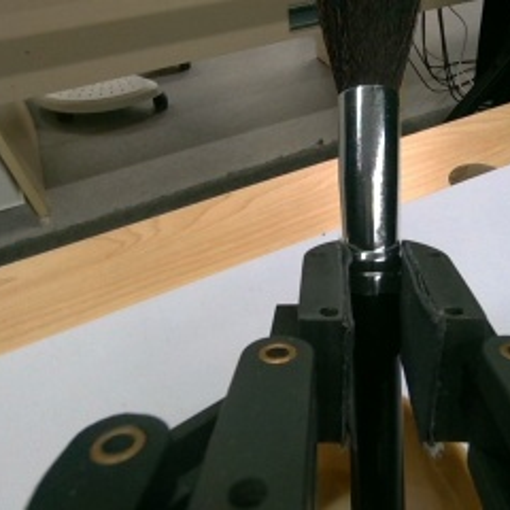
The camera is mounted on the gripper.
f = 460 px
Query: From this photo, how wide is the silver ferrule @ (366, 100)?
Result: 1.1 centimetres
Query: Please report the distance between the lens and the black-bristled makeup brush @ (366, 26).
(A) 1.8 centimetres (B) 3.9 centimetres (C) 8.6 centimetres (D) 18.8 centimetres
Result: (C) 8.6 centimetres
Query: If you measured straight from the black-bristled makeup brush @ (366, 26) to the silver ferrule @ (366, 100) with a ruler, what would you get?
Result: 1.4 centimetres
